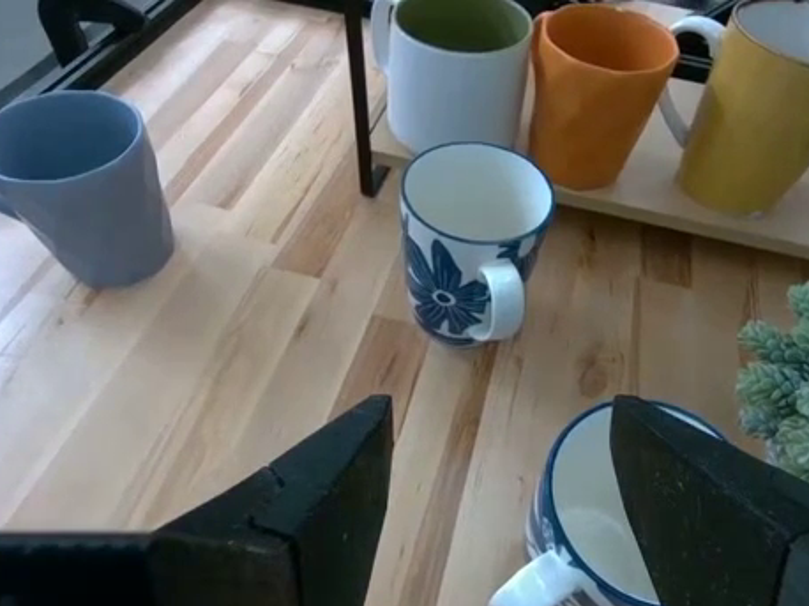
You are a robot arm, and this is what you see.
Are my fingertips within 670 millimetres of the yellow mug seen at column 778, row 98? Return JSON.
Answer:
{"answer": true}
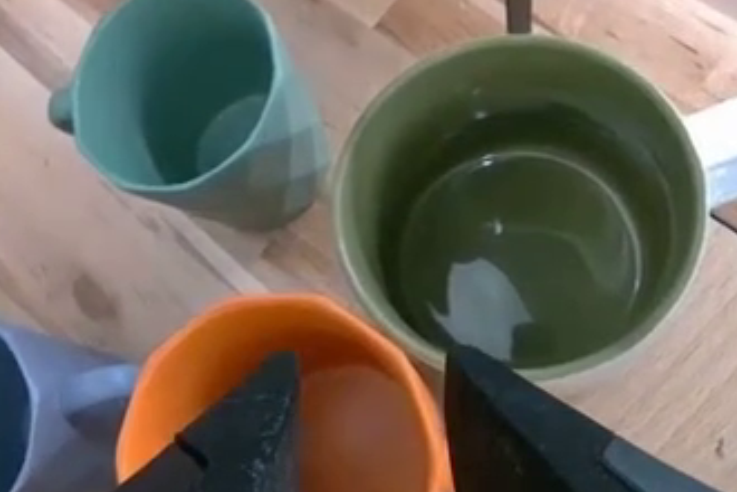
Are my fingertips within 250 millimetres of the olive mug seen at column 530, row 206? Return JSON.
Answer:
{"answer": true}
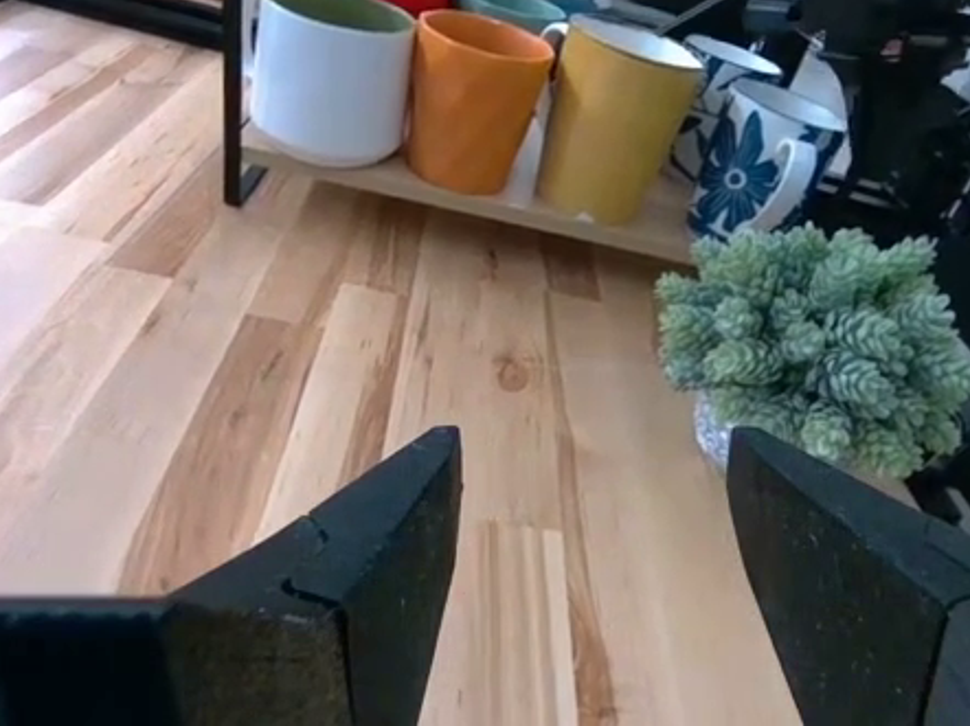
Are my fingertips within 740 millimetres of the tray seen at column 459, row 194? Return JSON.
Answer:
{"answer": true}
